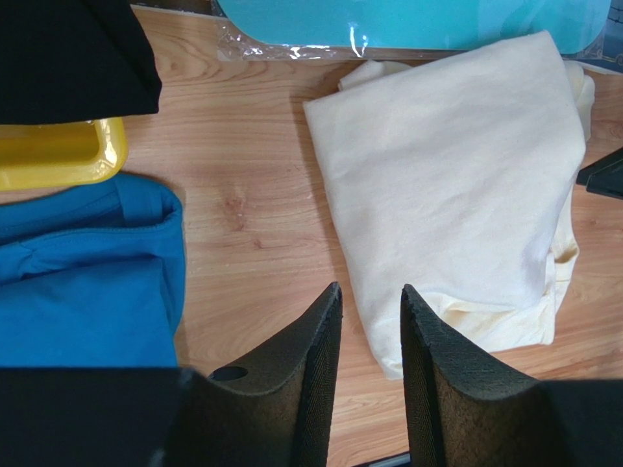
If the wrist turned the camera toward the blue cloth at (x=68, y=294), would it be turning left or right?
left
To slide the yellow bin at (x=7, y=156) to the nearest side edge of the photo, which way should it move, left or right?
left
